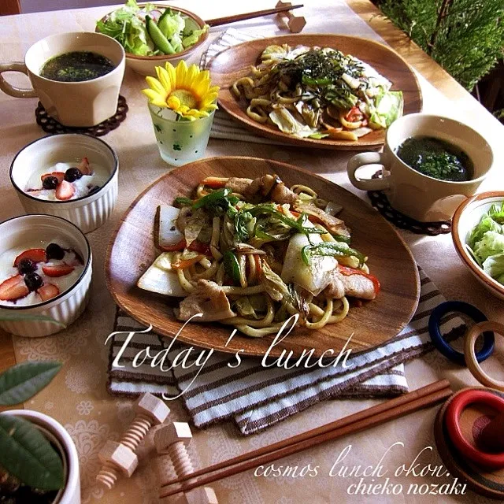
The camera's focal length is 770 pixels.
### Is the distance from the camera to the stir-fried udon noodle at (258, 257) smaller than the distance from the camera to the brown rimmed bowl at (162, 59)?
Yes

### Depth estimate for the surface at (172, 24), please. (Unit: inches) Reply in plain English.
Relative to the camera, the surface at (172, 24) sits at a depth of 33.1 inches.

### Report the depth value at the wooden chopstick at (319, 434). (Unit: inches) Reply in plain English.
The wooden chopstick at (319, 434) sits 21.8 inches from the camera.

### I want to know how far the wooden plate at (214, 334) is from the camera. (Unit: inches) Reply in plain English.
The z-distance from the camera to the wooden plate at (214, 334) is 23.0 inches.

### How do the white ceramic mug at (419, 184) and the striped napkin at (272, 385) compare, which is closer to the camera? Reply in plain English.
Of the white ceramic mug at (419, 184) and the striped napkin at (272, 385), the camera is closer to the striped napkin.

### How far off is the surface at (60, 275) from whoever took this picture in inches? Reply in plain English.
The surface at (60, 275) has a depth from the camera of 23.5 inches.

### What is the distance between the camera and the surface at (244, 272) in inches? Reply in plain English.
The image puts the surface at (244, 272) at a depth of 24.5 inches.

